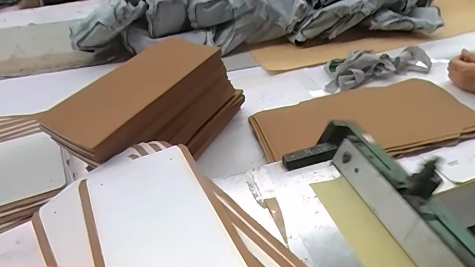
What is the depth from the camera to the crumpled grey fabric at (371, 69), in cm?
81.2
